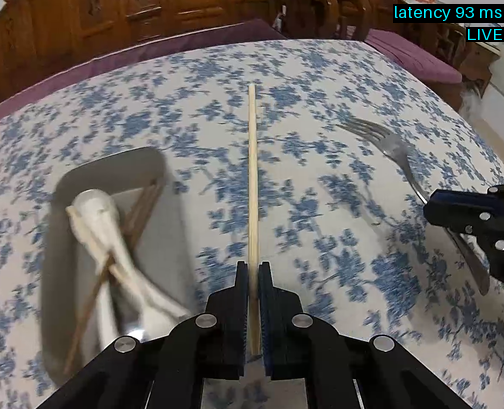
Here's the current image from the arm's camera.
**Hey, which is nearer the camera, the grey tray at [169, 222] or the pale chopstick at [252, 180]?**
pale chopstick

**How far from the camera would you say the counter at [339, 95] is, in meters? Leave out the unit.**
0.391

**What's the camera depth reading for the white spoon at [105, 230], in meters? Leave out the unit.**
0.210

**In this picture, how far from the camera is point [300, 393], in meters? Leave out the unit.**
0.156

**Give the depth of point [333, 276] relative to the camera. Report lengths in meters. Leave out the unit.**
0.214

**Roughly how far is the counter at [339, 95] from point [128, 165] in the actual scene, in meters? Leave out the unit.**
0.340

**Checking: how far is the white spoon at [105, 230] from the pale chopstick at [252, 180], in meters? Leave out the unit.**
0.148

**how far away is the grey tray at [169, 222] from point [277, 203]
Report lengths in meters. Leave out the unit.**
0.108

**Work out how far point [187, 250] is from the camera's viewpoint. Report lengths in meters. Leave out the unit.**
0.229

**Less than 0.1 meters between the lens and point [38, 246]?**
No.

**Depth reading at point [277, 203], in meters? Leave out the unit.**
0.260

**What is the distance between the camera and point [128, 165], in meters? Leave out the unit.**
0.240

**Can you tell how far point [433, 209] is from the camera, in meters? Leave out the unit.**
0.144

